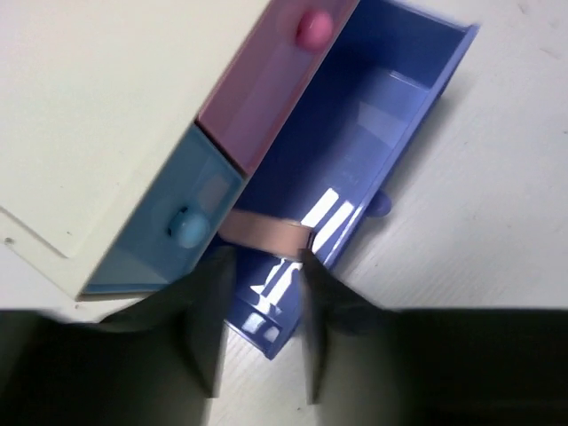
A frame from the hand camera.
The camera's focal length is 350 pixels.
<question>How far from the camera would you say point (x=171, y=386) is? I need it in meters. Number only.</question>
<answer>0.071</answer>
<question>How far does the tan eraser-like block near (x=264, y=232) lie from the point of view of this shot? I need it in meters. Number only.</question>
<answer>0.235</answer>
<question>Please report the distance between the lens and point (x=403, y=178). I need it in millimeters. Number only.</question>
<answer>267</answer>
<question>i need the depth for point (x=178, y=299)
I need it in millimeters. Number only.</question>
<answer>88</answer>
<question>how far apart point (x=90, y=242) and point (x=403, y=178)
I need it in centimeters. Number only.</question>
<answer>22.0</answer>
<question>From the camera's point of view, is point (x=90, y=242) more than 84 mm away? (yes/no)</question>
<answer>yes</answer>
